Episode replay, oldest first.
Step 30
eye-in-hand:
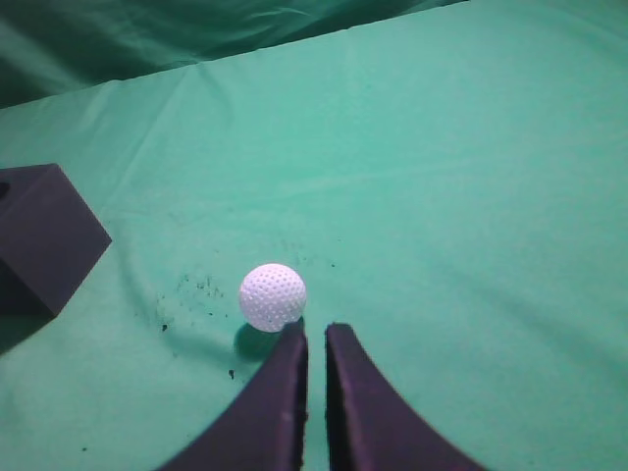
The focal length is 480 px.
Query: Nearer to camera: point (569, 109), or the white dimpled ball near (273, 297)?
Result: the white dimpled ball near (273, 297)
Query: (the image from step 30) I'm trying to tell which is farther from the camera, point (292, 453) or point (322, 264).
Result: point (322, 264)
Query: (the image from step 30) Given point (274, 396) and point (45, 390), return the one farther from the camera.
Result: point (45, 390)
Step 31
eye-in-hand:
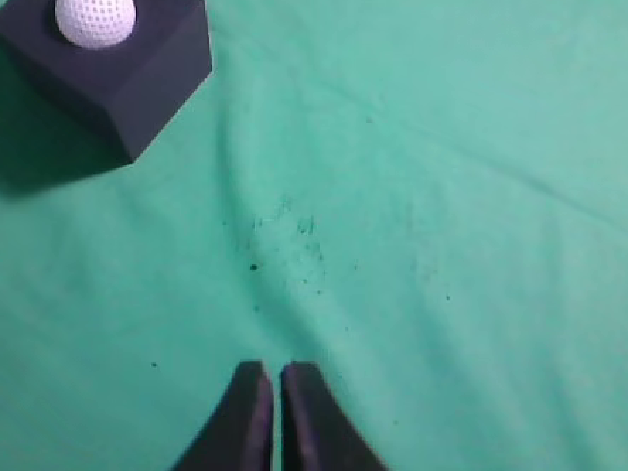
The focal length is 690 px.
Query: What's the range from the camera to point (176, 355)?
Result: ~39.2 cm
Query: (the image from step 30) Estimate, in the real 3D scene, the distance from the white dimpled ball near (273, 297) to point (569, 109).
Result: ~28.2 cm
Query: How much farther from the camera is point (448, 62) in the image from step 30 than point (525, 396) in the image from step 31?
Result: 9.1 cm
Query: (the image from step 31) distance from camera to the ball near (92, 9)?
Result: ~33.6 cm
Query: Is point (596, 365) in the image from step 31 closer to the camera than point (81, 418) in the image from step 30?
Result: no
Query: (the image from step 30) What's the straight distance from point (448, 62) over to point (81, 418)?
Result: ~43.9 cm
